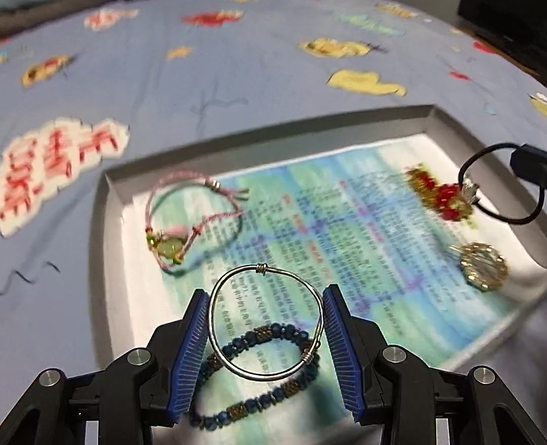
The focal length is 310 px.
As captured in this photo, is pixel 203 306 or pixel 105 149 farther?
pixel 105 149

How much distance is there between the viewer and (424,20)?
0.701m

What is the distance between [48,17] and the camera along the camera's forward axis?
58.6cm

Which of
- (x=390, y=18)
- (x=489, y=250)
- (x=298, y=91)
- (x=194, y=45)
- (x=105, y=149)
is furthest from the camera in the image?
(x=390, y=18)

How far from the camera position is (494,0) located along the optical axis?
3.061ft

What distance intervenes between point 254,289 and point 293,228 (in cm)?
5.0

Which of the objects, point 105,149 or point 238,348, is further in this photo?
point 105,149

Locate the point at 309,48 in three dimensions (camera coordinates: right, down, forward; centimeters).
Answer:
(5.6, -26.6, 42.5)

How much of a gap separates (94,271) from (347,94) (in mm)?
303

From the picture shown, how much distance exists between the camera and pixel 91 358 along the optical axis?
13.8 centimetres

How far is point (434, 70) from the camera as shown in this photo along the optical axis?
0.420 meters

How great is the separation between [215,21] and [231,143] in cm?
46.3

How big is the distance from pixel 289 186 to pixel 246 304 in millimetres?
95

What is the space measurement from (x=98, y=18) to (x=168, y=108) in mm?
558

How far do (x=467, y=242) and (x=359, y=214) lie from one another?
0.284 ft

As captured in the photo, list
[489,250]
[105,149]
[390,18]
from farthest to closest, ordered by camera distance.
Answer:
1. [390,18]
2. [105,149]
3. [489,250]

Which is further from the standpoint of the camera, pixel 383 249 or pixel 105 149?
pixel 105 149

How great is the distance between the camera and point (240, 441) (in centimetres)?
11.8

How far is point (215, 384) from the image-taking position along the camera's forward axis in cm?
13.7

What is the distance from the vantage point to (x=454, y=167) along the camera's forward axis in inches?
9.80

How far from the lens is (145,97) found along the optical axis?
30.7cm

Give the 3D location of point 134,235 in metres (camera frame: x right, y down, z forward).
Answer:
(-0.091, 0.009, 0.191)

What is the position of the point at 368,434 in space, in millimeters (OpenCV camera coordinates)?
(46, 102, 121)
